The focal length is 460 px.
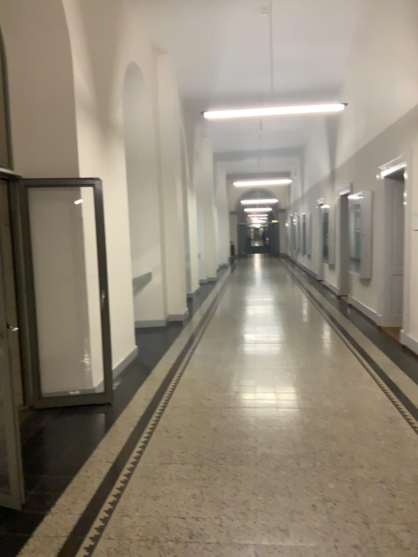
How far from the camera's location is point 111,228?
4996mm

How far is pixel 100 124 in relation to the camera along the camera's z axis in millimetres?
4746

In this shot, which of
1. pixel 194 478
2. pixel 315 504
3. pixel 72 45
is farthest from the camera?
pixel 72 45

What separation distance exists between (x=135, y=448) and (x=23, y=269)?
193 centimetres

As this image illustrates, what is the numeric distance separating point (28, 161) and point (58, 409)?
2.28m

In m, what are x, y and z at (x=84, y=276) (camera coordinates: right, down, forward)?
(-1.17, 0.04, 4.38)

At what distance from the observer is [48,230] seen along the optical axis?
14.2 feet

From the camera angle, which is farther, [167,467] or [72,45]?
[72,45]

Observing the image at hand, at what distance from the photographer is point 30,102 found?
4203 millimetres

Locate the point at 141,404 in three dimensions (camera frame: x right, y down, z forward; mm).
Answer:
(-599, 1192, 4164)

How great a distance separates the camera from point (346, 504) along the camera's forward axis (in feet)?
8.61

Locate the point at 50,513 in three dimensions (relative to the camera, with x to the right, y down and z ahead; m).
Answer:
(-0.90, 1.38, 2.64)

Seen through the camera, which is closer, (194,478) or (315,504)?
(315,504)

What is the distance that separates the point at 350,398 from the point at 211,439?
1.47 metres

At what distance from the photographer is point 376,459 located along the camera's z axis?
3.13 meters

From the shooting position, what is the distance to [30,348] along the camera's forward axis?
14.3 ft

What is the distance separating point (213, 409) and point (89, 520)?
1681mm

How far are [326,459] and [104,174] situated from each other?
3447mm

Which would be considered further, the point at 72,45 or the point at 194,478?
the point at 72,45

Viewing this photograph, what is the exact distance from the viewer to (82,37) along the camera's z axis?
4.47 m

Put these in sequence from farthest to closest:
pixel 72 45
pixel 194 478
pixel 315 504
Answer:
pixel 72 45
pixel 194 478
pixel 315 504

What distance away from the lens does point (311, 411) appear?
3967 mm

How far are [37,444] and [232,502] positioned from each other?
1.65 meters
